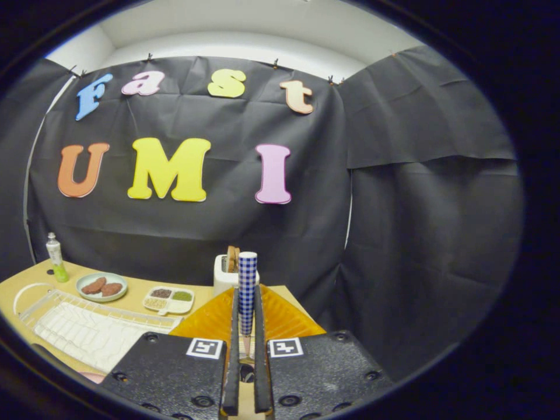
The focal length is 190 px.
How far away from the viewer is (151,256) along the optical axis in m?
0.614

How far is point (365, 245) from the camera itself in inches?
31.36

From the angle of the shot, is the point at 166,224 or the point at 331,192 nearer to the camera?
the point at 166,224

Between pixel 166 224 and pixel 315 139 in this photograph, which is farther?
pixel 315 139

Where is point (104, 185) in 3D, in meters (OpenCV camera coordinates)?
(-0.727, -0.132, 0.526)

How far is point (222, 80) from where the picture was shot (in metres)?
0.709

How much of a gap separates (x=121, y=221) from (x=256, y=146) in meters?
0.700

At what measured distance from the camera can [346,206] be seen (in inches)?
36.57

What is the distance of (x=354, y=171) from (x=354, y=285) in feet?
2.137

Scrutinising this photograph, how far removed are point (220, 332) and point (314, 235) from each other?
83.0cm

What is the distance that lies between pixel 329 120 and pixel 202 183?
80.8 centimetres

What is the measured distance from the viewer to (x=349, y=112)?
0.906 metres

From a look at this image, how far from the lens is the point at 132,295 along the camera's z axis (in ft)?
1.339

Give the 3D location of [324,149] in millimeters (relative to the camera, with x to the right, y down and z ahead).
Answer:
(242, -357, 917)

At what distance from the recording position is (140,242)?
0.598 meters

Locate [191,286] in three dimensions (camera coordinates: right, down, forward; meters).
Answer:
(-0.320, 0.328, 0.588)

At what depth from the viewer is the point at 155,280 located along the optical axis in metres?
0.611

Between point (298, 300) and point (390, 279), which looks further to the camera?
point (298, 300)

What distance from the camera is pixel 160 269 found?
24.58 inches

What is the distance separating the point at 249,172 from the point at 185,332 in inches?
29.87

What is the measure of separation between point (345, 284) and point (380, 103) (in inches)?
41.43
